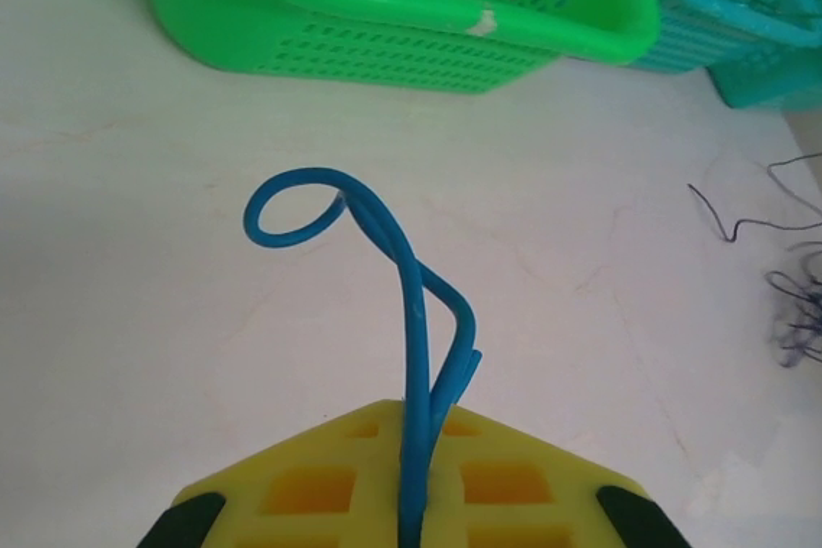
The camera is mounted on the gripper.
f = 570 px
[request] Sideways adjustment for the green basket at 374,52?
[reply] Left 0.014 m.
[request] How deep is the green basket at 374,52 relative to the fingertips, in the gripper's pointing direction?
1) 0.088 m
2) 0.171 m
[reply] 2)
[request] Teleop check: in the wrist view, should I jog up or down to line up with the green basket at 374,52, and how far?
1) up 0.032 m
2) down 0.032 m
[reply] 1)
